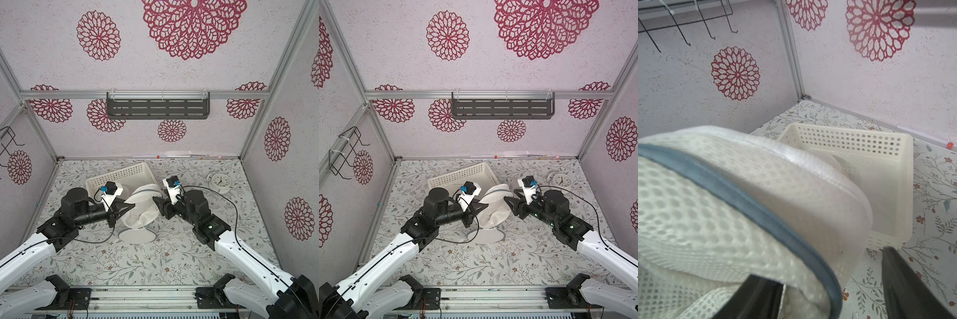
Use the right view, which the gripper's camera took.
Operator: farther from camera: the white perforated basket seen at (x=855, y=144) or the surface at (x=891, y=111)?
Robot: the surface at (x=891, y=111)
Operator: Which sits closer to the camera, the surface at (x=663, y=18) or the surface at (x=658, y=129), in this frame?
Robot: the surface at (x=663, y=18)
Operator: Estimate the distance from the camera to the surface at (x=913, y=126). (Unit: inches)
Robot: around 20.5 in
